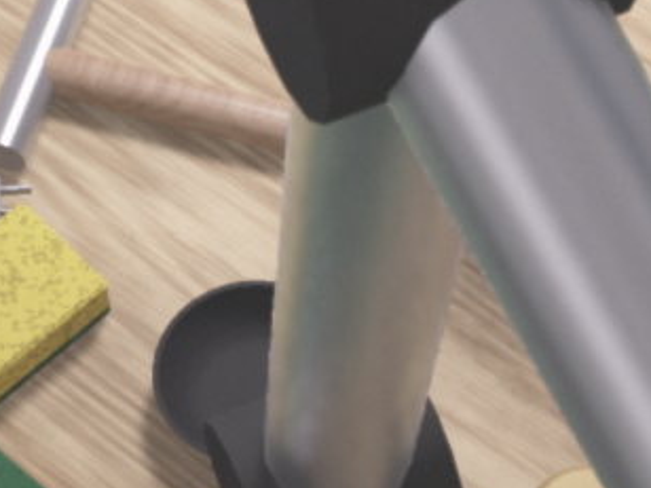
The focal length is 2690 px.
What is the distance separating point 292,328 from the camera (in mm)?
911

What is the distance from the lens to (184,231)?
4.356ft

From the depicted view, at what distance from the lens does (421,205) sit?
784mm

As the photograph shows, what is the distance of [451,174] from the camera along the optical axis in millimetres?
665

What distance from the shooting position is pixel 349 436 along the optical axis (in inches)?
38.57

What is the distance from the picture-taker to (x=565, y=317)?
653mm

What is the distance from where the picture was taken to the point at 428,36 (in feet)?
2.16
